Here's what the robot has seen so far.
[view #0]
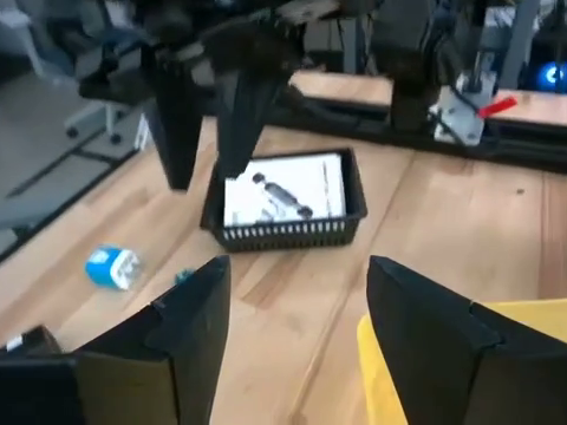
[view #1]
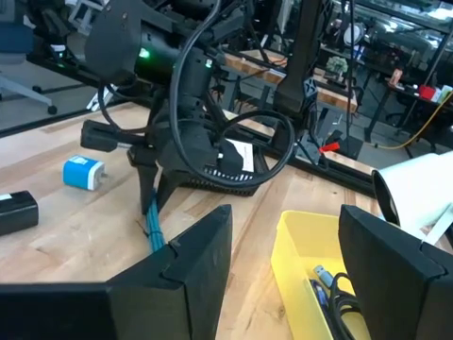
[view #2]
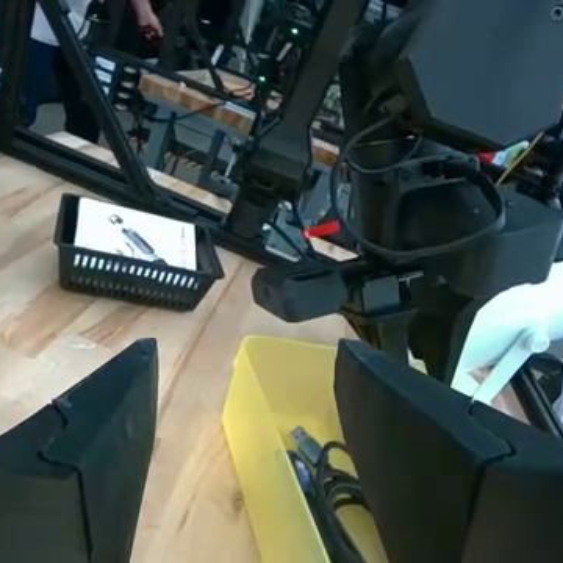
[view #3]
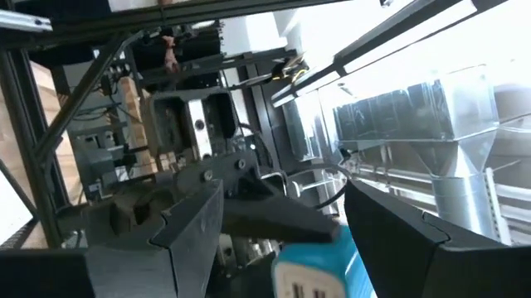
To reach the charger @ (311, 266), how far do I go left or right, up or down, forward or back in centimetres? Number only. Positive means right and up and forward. [+0.6, -1.7, -2.2]
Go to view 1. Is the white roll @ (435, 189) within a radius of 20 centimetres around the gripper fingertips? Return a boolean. False
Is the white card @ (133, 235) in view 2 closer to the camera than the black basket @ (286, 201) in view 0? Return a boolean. False
